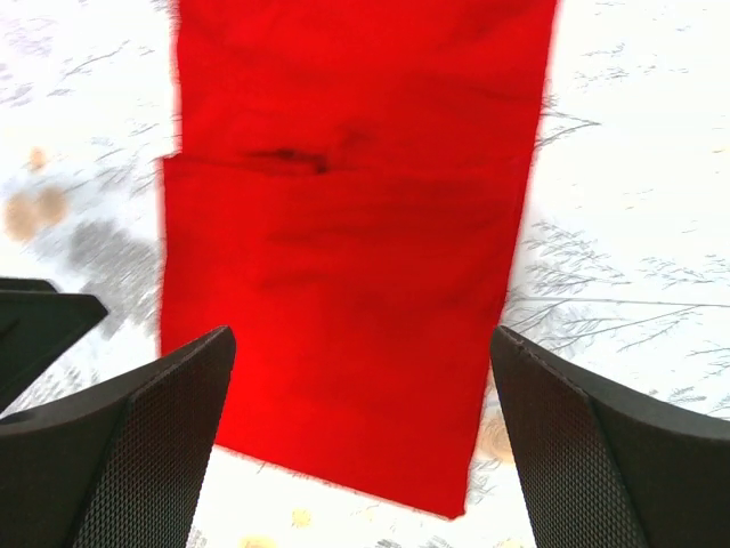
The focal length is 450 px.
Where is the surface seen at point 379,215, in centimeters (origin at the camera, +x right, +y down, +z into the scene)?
(0.8, -3.5, 24.8)

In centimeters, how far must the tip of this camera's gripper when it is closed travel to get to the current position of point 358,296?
11.1

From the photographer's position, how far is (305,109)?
0.253 meters

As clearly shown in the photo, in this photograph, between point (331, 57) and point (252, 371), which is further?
point (252, 371)

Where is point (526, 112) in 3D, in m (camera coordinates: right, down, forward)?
(0.079, -0.082, 0.218)

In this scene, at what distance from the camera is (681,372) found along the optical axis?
214 mm

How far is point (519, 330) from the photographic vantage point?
0.238 meters

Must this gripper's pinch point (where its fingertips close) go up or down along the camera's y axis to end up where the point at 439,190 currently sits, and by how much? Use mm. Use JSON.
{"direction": "up", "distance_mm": 66}

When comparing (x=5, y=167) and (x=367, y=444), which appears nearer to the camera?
(x=367, y=444)

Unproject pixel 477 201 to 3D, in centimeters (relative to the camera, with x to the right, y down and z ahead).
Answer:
(5.8, -4.0, 23.2)

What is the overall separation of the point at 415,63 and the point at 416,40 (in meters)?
0.011

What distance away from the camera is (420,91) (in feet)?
0.761

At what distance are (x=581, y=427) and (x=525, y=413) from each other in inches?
1.21

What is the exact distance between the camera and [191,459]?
112 mm

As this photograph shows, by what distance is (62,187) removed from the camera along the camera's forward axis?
339mm

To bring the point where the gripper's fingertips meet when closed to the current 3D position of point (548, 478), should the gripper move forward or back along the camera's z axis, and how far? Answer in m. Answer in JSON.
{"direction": "back", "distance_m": 0.047}

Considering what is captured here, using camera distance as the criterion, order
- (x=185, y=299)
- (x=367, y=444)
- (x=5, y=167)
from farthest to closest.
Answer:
(x=5, y=167) → (x=185, y=299) → (x=367, y=444)

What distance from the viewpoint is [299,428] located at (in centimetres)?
28.4

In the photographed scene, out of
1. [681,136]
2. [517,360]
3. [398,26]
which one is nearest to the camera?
[517,360]

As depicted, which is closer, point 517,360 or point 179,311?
point 517,360

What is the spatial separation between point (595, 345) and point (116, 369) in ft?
1.098

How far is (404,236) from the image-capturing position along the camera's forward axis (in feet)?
0.808

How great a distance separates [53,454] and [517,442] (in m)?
0.107

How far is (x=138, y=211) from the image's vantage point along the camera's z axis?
0.316 meters

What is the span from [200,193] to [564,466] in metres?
0.262

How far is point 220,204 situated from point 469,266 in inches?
6.26

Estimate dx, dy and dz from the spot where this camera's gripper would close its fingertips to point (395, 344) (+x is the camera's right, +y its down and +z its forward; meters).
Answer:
(0.018, 0.018, 0.105)
